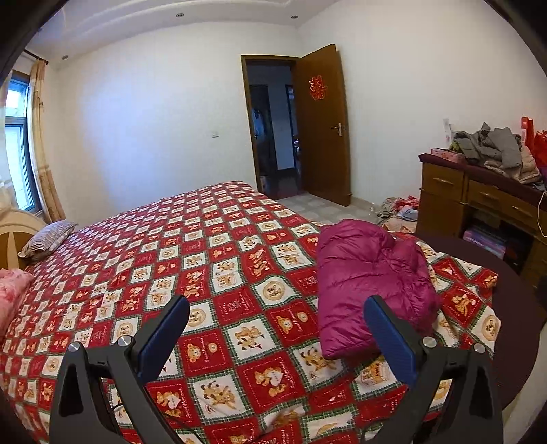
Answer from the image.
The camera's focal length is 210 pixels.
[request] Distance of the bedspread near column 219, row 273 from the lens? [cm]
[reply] around 52.9 cm
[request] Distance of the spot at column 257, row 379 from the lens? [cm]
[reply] around 26.1 cm
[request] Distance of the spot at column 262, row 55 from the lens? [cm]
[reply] around 205.5 cm
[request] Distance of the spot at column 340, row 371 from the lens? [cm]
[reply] around 26.1 cm
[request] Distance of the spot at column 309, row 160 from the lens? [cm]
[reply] around 277.0 cm
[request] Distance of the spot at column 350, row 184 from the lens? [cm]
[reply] around 238.7 cm
